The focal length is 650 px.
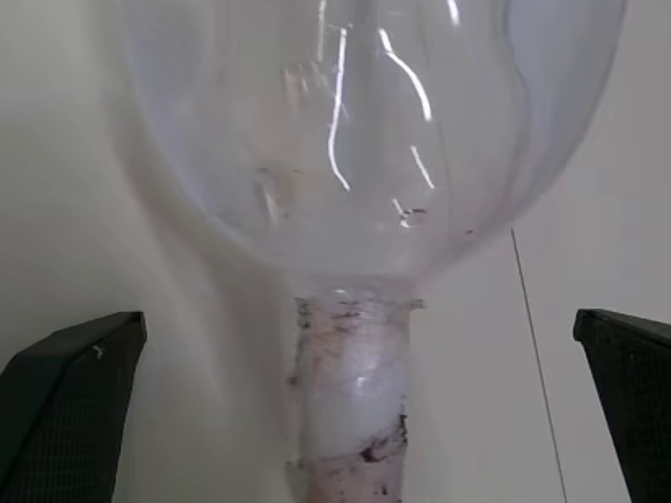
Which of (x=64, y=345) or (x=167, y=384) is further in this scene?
(x=167, y=384)

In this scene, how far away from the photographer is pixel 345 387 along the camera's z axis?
3.54 inches

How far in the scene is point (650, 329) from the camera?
3.40 inches

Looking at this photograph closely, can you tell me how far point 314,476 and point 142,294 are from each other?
0.04 m

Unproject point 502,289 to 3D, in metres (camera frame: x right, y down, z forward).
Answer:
(0.042, 0.010, 0.165)

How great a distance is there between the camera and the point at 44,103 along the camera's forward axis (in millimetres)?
93

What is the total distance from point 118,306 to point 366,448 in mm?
44

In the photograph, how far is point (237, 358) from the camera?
11.4cm

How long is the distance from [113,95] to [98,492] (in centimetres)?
5.6

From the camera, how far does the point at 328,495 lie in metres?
0.09

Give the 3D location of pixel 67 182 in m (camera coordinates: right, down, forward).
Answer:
(-0.041, -0.011, 0.096)

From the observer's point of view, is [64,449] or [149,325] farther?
[149,325]

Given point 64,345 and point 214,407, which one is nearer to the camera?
point 64,345

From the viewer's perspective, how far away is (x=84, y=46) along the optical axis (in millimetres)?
97

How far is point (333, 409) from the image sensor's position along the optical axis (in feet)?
0.30

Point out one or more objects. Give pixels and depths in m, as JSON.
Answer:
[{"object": "stem", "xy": [346, 436], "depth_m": 0.093}]

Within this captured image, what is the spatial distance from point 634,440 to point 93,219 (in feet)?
0.28

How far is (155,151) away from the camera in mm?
94
